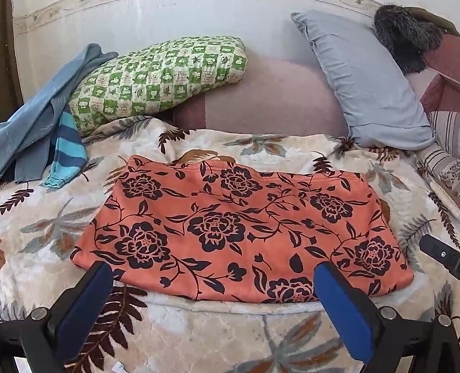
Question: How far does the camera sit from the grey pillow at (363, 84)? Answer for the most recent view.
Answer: 57.3 centimetres

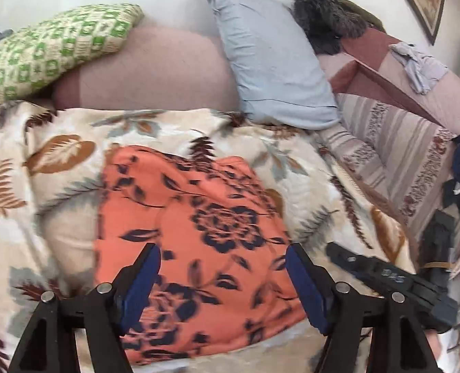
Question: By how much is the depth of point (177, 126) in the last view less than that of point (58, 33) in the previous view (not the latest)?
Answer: 27.3 centimetres

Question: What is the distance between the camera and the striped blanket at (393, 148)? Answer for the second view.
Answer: 50.7 centimetres

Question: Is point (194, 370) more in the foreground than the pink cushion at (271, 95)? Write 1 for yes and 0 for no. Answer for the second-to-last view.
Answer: 1

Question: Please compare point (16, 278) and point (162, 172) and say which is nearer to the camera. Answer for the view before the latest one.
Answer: point (16, 278)

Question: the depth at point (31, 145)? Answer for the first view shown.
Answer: 44.2 centimetres

